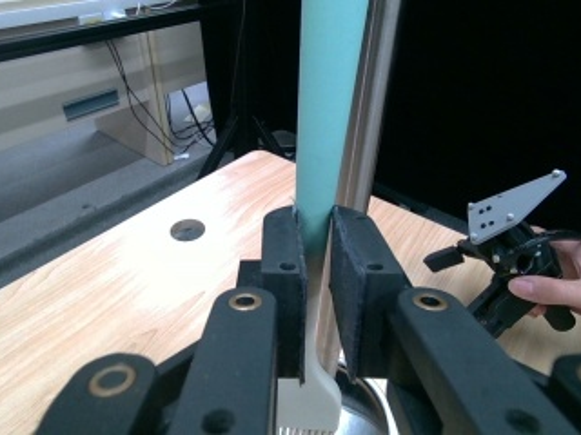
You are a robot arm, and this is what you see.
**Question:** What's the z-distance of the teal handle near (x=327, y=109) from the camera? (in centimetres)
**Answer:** 8.5 centimetres.

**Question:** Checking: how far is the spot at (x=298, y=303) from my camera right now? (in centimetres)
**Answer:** 7.8 centimetres.

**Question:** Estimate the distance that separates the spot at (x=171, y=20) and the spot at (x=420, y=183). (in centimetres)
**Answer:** 93.0 centimetres.

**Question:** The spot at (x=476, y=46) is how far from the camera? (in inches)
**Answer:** 35.2 inches.

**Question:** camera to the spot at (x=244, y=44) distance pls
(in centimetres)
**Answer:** 134.9 centimetres.

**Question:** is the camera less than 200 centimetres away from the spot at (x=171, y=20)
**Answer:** Yep.

